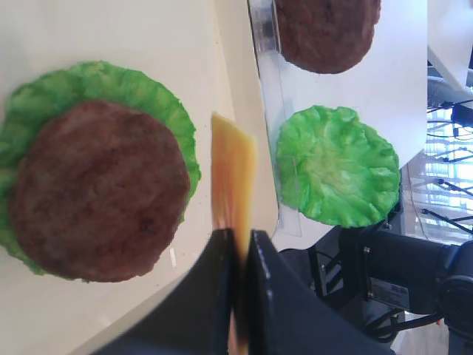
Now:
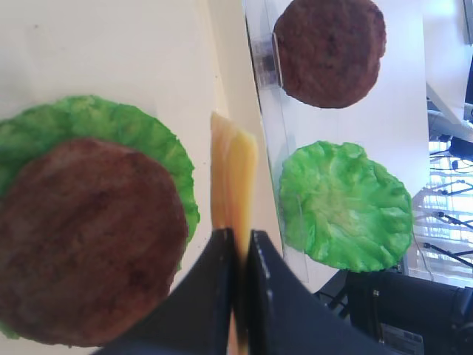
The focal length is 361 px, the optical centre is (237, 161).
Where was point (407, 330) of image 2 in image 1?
[394, 284]
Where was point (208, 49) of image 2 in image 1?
[208, 15]
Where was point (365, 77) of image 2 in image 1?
[360, 43]
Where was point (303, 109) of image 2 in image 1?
[301, 75]
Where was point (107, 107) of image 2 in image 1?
[116, 72]
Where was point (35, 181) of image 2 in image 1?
[55, 138]
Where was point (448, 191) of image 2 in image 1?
[450, 158]
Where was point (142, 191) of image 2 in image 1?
[148, 149]
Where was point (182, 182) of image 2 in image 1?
[185, 142]
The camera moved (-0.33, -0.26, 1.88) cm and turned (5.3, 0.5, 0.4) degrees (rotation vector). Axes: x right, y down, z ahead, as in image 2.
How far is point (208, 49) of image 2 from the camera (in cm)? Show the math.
Same point in image 1: (208, 15)
Lens distortion: small
With the camera's turn undone = (208, 15) rotated by (-5.3, -0.5, -0.4) degrees = (205, 53)
Disparity in y = 53 - 49 = 4 px, too small to triangulate
Estimated depth ≈ 25.4 cm
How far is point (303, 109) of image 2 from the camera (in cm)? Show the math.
Same point in image 1: (301, 75)
Lens distortion: small
With the camera's turn undone = (301, 75) rotated by (-5.3, -0.5, -0.4) degrees = (296, 109)
Disparity in x = 296 - 303 = -7 px, too small to triangulate
Estimated depth ≈ 35.1 cm
